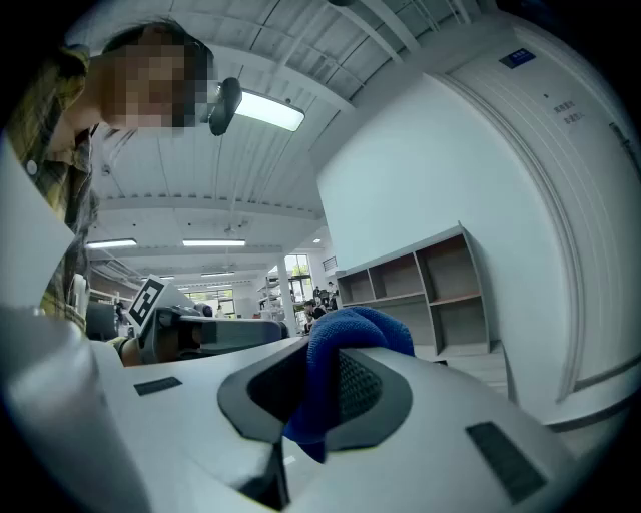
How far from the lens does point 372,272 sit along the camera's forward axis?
943mm

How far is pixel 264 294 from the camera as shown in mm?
4701

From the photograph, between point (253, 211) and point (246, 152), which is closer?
point (246, 152)

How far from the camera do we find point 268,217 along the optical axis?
2862mm

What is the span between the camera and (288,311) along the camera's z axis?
417.9 centimetres

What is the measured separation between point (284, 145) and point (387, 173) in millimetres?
1336

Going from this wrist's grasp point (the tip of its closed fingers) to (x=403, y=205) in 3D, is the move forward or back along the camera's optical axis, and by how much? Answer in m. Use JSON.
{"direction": "forward", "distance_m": 0.755}

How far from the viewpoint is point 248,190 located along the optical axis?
82.41 inches

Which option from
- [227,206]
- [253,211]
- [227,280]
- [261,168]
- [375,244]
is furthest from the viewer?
[227,280]

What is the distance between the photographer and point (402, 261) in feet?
2.890

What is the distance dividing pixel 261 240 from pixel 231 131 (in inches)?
108.80

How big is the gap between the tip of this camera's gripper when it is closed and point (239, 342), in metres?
0.066

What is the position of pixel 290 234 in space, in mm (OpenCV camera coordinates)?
(-775, -627, 3798)

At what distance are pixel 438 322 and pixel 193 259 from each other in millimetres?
4952

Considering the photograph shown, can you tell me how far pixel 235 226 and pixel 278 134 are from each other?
2062 mm

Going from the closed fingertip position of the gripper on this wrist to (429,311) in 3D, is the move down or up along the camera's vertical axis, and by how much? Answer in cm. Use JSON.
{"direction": "down", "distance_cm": 20.4}

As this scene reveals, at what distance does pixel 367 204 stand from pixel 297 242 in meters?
2.938

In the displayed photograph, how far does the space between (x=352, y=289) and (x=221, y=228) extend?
2.859 meters

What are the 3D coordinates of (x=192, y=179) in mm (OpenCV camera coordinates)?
(-1738, -1079, 1541)

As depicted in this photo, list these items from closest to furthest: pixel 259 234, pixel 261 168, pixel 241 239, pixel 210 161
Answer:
pixel 210 161
pixel 261 168
pixel 241 239
pixel 259 234

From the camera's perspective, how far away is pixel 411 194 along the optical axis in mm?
812

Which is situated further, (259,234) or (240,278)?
(240,278)

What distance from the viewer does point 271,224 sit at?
314.2 cm

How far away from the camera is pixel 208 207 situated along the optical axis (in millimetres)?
1953

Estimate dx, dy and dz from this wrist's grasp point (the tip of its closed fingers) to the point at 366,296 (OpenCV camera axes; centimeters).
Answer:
(34.9, 22.7, 100.3)

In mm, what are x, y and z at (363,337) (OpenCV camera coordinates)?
(26, 48, 86)

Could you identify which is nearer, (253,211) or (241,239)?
(253,211)
